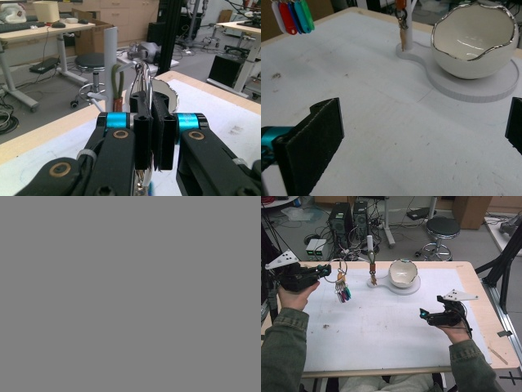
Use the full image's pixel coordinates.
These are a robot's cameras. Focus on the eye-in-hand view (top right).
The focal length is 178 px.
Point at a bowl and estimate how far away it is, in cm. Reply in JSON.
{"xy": [474, 43], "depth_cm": 33.6}
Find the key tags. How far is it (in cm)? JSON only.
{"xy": [294, 15], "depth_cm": 25.6}
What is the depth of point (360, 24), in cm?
54.3
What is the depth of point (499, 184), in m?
0.20
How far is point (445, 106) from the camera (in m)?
0.29
